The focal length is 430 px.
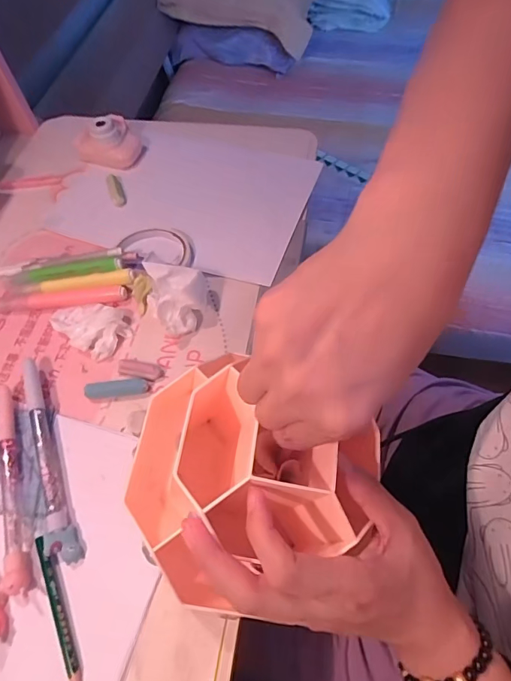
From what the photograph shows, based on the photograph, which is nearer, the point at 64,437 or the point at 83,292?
the point at 64,437

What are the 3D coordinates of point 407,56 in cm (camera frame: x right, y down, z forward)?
(46.5, -86.7, 130.9)

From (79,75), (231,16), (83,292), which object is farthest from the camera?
(79,75)

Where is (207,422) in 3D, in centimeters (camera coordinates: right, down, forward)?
(-3.9, 6.6, 34.9)

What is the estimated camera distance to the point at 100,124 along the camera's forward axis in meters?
0.532

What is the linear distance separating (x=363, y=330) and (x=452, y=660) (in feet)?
0.681

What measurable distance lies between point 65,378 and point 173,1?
1.232 metres

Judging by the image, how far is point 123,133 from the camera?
556 millimetres

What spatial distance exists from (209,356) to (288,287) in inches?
9.71

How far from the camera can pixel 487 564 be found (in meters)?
0.312

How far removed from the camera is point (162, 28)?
1224mm

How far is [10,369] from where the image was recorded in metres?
0.419

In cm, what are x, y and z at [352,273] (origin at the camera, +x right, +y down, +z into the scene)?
(3.9, -2.7, 17.2)

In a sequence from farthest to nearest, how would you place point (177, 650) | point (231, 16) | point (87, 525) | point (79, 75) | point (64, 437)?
point (79, 75) → point (231, 16) → point (64, 437) → point (87, 525) → point (177, 650)

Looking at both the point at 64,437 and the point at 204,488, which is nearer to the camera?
the point at 204,488

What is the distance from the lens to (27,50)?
1.213m

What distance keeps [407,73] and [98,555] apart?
1.477 metres

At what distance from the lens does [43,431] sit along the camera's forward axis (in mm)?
380

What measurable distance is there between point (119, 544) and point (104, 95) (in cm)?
145.2

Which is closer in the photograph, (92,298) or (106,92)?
(92,298)

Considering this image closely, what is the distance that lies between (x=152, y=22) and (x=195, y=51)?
0.135m

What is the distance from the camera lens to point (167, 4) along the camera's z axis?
1.173 m

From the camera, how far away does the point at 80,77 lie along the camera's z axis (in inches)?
51.90
